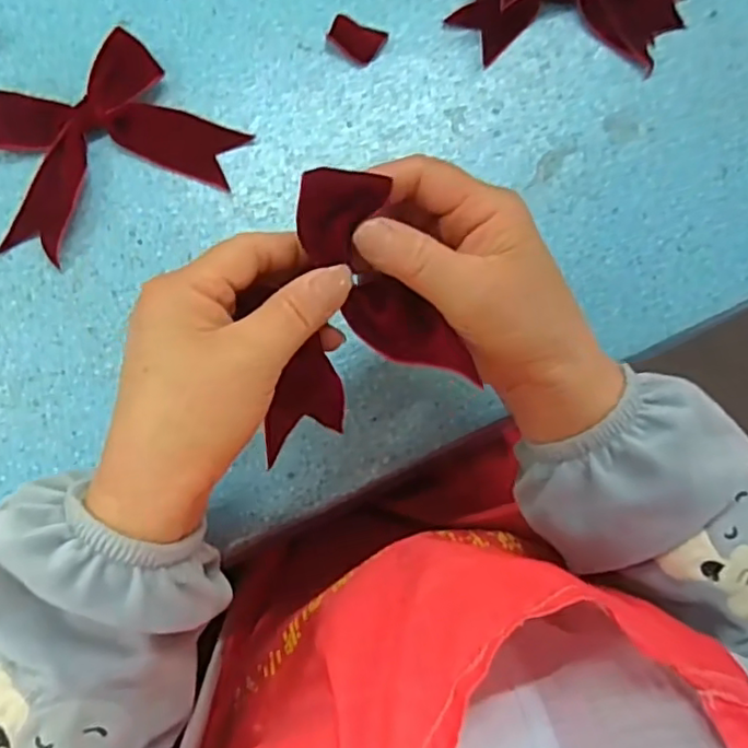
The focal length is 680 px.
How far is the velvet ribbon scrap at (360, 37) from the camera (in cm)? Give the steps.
Opposite edges: (328, 31), (380, 53)
True span ≈ 3.5 cm
Span in the image = √((380 − 328)² + (53 − 31)²) = 56 px
Depth = focal length × true span / span in the image = 680 × 3.5 / 56 = 42.5 cm
